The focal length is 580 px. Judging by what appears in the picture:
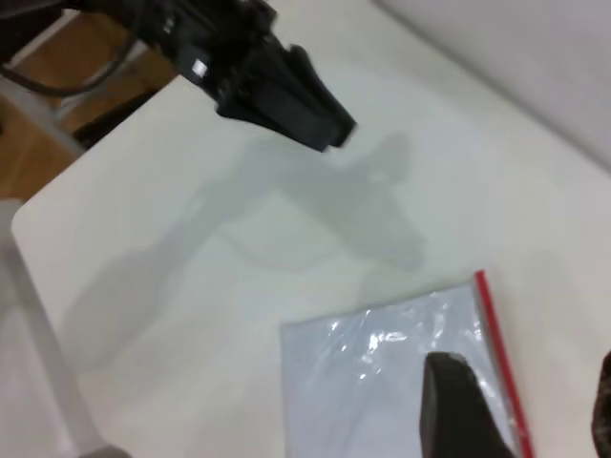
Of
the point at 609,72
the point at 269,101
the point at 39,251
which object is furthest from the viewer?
the point at 39,251

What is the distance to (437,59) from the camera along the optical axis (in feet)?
2.38

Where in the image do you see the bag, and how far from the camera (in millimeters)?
(362, 381), 593 millimeters

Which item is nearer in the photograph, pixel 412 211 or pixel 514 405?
pixel 514 405

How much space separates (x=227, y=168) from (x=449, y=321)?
355mm

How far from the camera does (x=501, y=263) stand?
592 millimetres

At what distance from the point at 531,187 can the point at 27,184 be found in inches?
69.76

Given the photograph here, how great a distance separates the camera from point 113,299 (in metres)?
0.75

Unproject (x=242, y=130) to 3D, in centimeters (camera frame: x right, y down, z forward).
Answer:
(-8.0, -14.2, 79.2)

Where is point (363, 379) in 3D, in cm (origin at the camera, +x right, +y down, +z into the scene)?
(6.4, 14.9, 59.4)

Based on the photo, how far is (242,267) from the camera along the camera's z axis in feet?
2.30

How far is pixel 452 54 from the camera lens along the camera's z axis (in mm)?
721

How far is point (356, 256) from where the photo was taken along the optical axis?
0.65 metres

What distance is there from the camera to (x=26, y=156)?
2011 mm

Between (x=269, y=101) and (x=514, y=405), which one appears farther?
(x=514, y=405)

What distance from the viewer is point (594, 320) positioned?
0.54 m

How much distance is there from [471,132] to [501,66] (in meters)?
0.08

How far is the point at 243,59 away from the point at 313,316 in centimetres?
32.8
